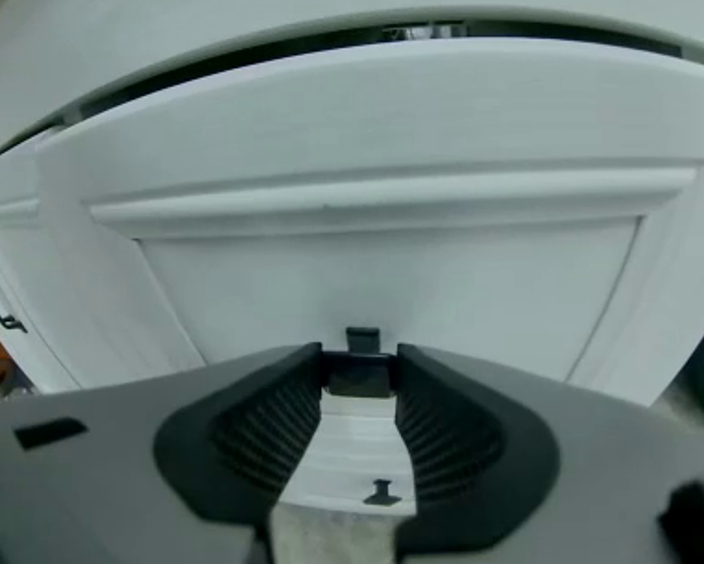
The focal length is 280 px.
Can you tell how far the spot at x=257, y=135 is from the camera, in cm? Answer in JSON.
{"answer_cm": 7.8}
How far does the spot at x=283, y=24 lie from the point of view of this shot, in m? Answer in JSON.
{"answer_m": 0.049}
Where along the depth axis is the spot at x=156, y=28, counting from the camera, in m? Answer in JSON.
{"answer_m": 0.048}
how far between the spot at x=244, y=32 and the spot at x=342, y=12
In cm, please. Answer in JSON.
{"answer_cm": 2.6}
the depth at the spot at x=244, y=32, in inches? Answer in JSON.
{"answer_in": 2.0}
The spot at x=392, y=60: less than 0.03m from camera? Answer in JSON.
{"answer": false}
